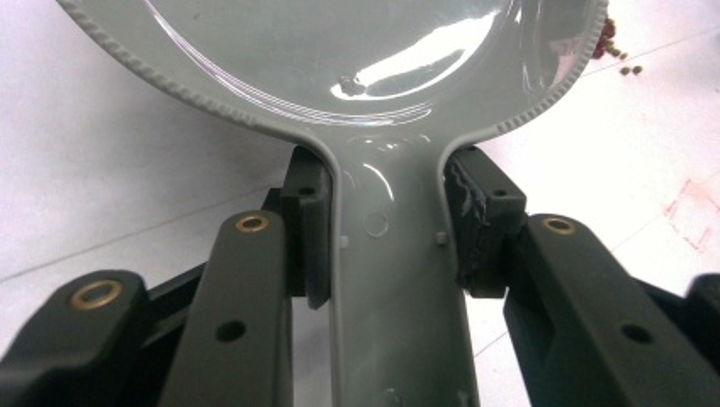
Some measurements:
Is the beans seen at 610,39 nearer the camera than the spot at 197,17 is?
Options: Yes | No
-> No
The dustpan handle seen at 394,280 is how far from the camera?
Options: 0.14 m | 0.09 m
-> 0.09 m
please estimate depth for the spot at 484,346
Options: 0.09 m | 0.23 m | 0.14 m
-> 0.14 m
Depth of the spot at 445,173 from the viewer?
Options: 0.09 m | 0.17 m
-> 0.09 m
